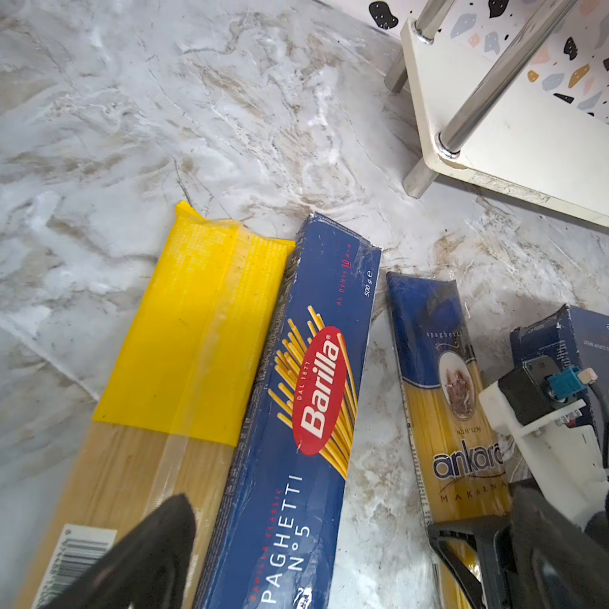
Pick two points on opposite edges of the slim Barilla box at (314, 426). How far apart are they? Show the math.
Physical size ≈ 7.0 cm
Opposite edges: (247, 408), (352, 436)
Apparent size = √((352 - 247)² + (436 - 408)²) = 109 px
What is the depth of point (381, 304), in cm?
32.1
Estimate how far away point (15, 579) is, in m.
0.170
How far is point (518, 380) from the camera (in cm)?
21.1
